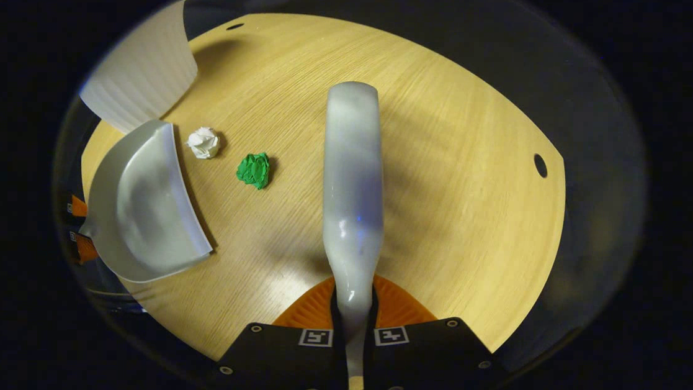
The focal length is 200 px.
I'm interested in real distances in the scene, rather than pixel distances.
Question: distance the spot at (473, 236) and the spot at (213, 158)
Answer: Roughly 29.1 centimetres

Question: what depth is the spot at (473, 236) at
Answer: Roughly 18.1 centimetres

Question: What's the depth of the spot at (355, 352) in this frame?
Answer: Roughly 8.8 centimetres

Question: Tell me the distance from the viewpoint to the spot at (284, 174).
Answer: Roughly 18.4 centimetres

Question: Find the distance between the spot at (219, 222) and the camera.
Answer: Roughly 16.7 centimetres

Question: depth of the spot at (213, 158)
Answer: Roughly 18.2 centimetres

Question: What distance separates the spot at (269, 197) from the camera?
Answer: Roughly 17.8 centimetres

